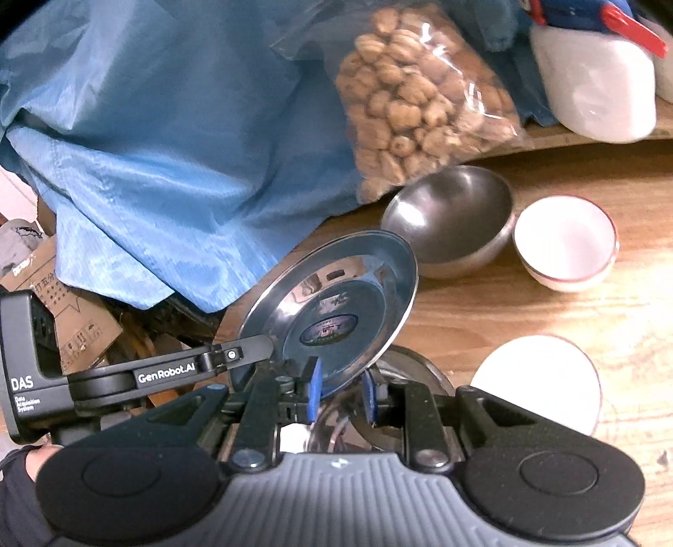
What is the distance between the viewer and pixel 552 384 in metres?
0.161

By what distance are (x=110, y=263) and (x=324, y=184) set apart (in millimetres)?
290

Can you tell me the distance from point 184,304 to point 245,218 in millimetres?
158

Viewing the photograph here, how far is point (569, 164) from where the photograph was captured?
25.1cm

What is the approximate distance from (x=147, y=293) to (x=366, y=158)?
0.312 meters

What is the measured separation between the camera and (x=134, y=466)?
0.044m

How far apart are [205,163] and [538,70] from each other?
15.83 inches

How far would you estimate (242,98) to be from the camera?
29.0 centimetres

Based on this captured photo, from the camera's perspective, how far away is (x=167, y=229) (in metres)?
0.377

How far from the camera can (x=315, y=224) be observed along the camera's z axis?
1.413 ft

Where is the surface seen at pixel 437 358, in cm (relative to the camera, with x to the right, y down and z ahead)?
(7.9, 5.4, 23.9)

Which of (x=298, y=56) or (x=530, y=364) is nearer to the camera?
(x=530, y=364)

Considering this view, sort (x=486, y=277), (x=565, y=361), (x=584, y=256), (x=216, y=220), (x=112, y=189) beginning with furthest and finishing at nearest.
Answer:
(x=216, y=220), (x=112, y=189), (x=486, y=277), (x=584, y=256), (x=565, y=361)

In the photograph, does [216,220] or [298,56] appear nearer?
[298,56]

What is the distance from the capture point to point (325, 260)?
218 millimetres

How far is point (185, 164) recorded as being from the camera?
359 millimetres

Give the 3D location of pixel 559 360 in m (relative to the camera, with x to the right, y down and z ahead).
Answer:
(0.139, 0.044, 0.158)

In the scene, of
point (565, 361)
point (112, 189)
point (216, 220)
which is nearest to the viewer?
point (565, 361)

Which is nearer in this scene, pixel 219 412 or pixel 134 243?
pixel 219 412

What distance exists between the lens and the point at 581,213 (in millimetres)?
191

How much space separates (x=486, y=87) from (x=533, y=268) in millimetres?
148

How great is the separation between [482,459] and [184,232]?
0.442 meters

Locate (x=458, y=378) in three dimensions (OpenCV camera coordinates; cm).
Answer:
(9.0, 6.7, 21.9)
